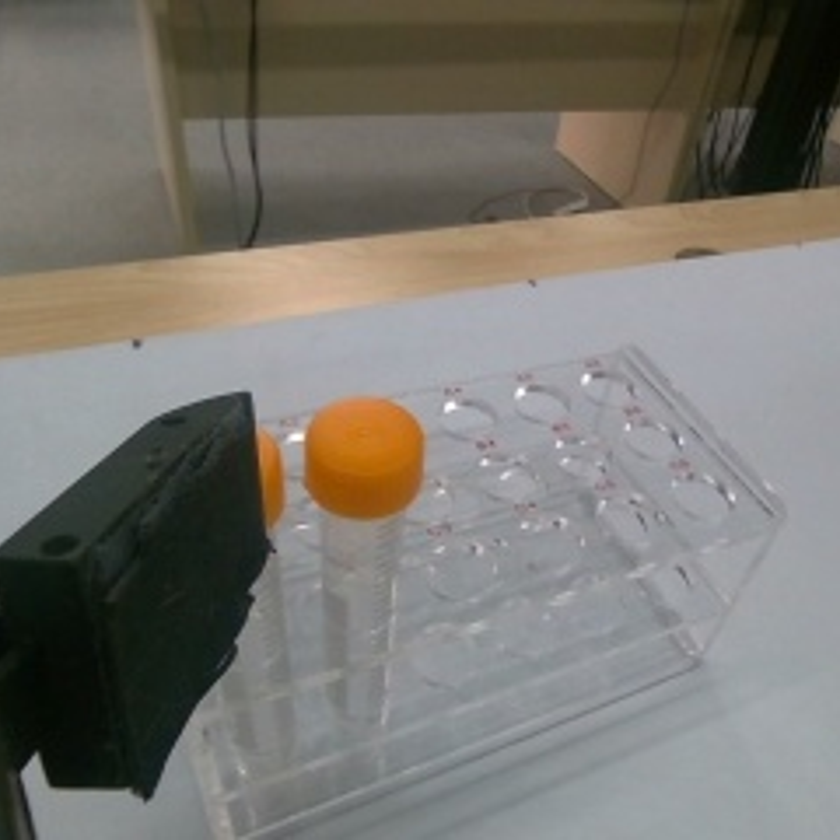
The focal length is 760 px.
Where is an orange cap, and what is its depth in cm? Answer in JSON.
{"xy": [365, 435], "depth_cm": 13.2}
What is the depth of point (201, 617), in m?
0.079
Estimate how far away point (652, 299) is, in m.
0.417
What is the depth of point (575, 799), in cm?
21.0
